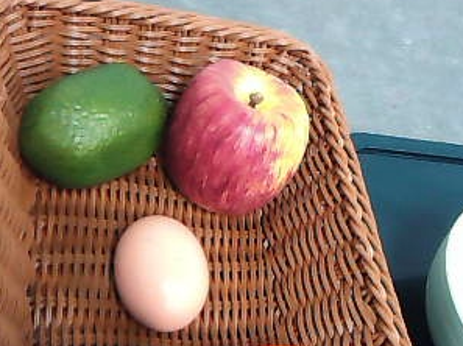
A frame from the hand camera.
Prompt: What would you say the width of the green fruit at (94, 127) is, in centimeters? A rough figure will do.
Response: About 5 centimeters.

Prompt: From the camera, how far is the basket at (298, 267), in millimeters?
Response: 372 millimeters or so.

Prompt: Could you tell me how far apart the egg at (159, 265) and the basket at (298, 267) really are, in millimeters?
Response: Looks like 87 millimeters.

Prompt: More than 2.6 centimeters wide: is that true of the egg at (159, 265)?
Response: yes

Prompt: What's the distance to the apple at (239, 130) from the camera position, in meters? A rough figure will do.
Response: 0.34 meters from the camera.

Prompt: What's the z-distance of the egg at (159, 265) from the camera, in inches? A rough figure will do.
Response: Roughly 13 inches from the viewpoint.

